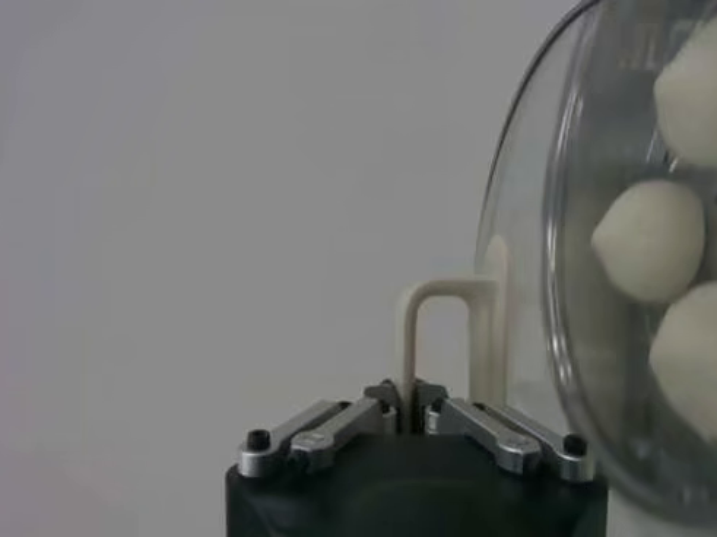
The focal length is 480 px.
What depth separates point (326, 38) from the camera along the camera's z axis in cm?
56.0

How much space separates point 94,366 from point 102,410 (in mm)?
55

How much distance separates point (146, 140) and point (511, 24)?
44.2cm

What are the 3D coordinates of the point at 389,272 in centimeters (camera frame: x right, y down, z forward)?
(3.7, 0.4, 57.0)

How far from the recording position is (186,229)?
59.4 cm

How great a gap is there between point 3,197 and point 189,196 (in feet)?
0.666

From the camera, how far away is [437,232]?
0.565 meters

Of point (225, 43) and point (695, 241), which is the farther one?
point (225, 43)

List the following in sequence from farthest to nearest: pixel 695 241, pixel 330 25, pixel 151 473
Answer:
pixel 151 473 > pixel 330 25 > pixel 695 241

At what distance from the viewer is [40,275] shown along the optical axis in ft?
1.909

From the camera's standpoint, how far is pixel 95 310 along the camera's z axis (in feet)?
1.940

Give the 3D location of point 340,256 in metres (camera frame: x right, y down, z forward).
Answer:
(-0.020, -0.015, 0.575)

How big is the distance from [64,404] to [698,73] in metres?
0.692

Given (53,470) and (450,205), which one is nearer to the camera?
(450,205)

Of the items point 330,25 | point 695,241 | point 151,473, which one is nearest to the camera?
point 695,241

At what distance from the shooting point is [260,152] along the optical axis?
585mm

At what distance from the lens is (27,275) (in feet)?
1.906

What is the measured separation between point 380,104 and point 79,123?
1.136 feet

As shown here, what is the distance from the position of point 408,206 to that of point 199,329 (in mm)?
292

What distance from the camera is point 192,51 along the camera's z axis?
0.564 metres

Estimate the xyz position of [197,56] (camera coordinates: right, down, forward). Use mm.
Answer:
(-185, -245, 564)

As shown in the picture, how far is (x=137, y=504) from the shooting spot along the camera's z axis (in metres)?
0.598
